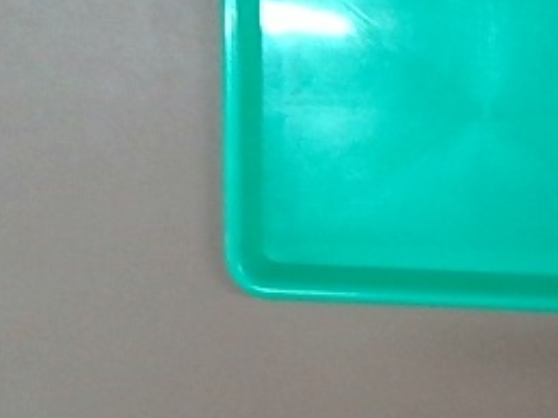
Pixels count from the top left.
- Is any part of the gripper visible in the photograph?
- No, none is visible.
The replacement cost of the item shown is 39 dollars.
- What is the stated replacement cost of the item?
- 39 dollars
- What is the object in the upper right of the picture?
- It is a shallow plastic tray with rounded corners.
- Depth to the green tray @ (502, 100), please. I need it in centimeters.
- 54.5cm
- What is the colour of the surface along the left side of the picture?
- The surface is greyish brown.
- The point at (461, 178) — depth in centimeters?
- 55.6cm
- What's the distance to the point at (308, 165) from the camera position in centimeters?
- 57.3cm
